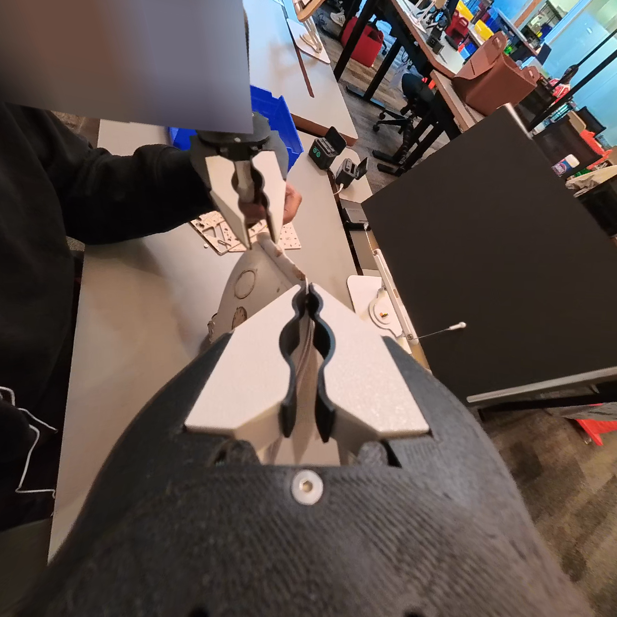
Along the viewing direction, how far away is the spot at pixel [256, 201], in inches? No need to be exact.
=> 11
How far is the spot at pixel [361, 215] from where the picture was taken, in inches? No need to be exact.
=> 31
If you stretched a string from the spot at pixel [494, 272] straight to the spot at pixel [256, 201], how long would it be, in inches? No need to be exact.
=> 16
Which one is farther, camera-wise: the spot at pixel [109, 310] or the spot at pixel [547, 446]?
=> spot at pixel [547, 446]
Estimate depth: the spot at pixel [610, 67]. (in inches) No need to be exact.
=> 156
